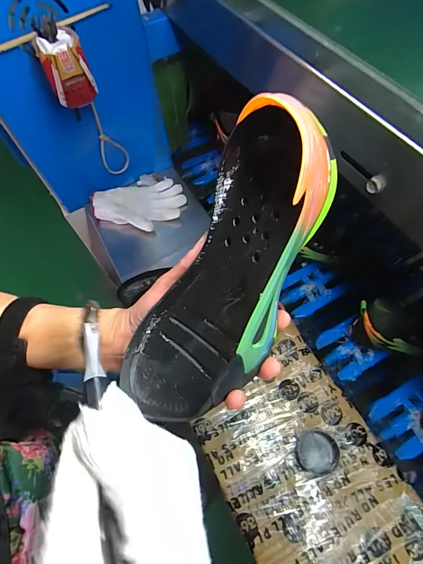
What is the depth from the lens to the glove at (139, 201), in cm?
73.3
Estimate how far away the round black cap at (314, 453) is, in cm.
49.9
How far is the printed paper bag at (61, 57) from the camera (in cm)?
51.6
